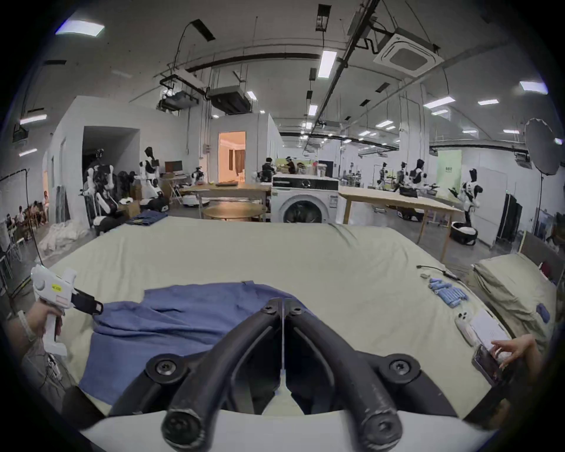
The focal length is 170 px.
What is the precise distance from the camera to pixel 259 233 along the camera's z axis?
0.870m

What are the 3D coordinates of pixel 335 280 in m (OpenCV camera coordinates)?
(0.171, 0.177, 0.510)

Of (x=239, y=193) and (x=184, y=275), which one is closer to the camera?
(x=184, y=275)

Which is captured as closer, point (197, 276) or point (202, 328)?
point (202, 328)

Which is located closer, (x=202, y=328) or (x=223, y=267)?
(x=202, y=328)

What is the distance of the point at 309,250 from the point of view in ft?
2.328

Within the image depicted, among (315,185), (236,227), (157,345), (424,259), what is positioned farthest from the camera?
(315,185)

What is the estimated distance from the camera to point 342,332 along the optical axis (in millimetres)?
322

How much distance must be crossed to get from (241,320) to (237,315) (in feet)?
0.060

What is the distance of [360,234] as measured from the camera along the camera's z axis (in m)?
0.900

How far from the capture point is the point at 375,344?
0.902 ft

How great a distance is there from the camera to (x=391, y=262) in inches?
23.67

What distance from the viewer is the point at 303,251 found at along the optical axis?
0.702 meters

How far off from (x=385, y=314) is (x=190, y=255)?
70.0 centimetres

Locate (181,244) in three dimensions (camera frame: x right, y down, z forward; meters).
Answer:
(-0.469, 0.082, 0.687)

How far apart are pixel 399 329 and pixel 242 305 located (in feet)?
1.349

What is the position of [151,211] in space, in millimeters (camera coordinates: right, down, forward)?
(-1063, -119, 1085)

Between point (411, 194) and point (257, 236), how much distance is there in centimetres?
191.2

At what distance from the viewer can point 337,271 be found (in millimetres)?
559

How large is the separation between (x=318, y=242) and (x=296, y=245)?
0.381 feet

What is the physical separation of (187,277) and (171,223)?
65.3 cm

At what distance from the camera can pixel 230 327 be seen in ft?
1.056

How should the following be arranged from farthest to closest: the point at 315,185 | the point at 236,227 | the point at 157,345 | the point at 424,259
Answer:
the point at 315,185 > the point at 236,227 > the point at 424,259 > the point at 157,345
